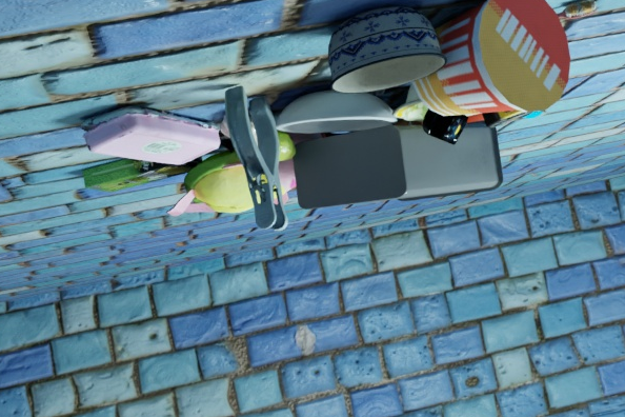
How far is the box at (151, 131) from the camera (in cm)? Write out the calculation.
Opposite edges: (84, 123), (220, 145)
Actual size ≈ 16.4 cm
Size in the image = √((220 - 84)² + (145 - 123)²) = 138 px
Focal length ≈ 970 px
Distance from the camera = focal length · actual size / size in the image = 970 · 16.4 / 138 = 115.3 cm
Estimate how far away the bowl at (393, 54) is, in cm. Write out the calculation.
Opposite edges: (327, 53), (443, 54)
Actual size ≈ 11.2 cm
Size in the image = √((443 - 327)² + (54 - 53)²) = 116 px
Distance from the camera = focal length · actual size / size in the image = 970 · 11.2 / 116 = 93.7 cm
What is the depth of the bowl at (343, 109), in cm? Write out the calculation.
Opposite edges: (277, 116), (393, 111)
Actual size ≈ 14.4 cm
Size in the image = √((393 - 277)² + (116 - 111)²) = 116 px
Distance from the camera = focal length · actual size / size in the image = 970 · 14.4 / 116 = 120.4 cm
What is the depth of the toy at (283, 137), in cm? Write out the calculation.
Opposite edges: (220, 121), (295, 153)
Actual size ≈ 10.3 cm
Size in the image = √((295 - 220)² + (153 - 121)²) = 82 px
Distance from the camera = focal length · actual size / size in the image = 970 · 10.3 / 82 = 121.8 cm
